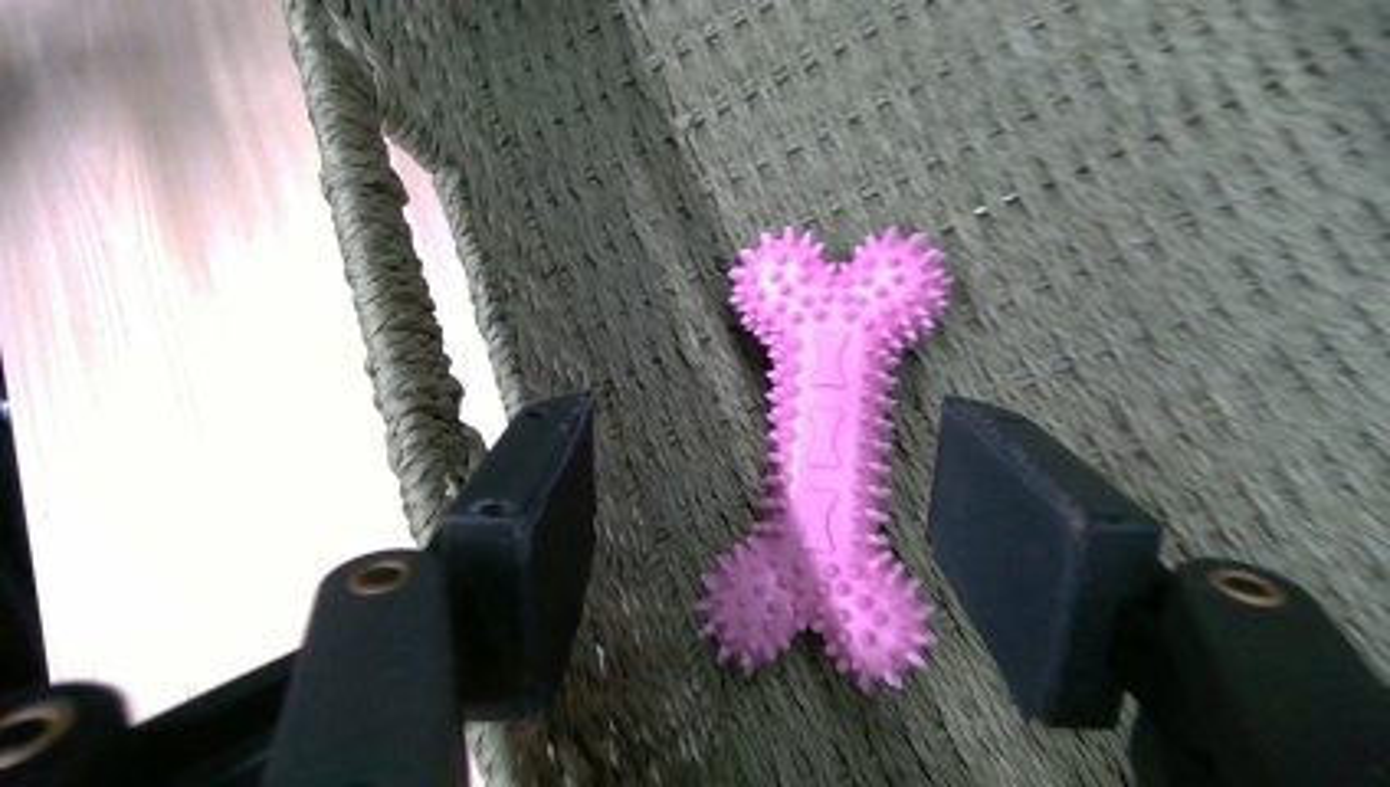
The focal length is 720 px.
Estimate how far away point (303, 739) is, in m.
0.048
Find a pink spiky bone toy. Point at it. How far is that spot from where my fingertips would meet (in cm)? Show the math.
Where the fingertips would meet: pixel (750, 434), depth ≈ 11.2 cm
Pink spiky bone toy: pixel (831, 450), depth ≈ 17.7 cm
Forward = object depth − fingertip depth = 17.7 − 11.2 = 6.5 cm
Right of the fingertips ≈ 2.5 cm
Down from the fingertips ≈ 0.8 cm
Straight-line distance = √(forward² + right² + down²) = √(6.5² + 2.5² + 0.8²) = 7.0 cm
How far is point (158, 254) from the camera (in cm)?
29.4
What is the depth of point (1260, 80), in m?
0.198
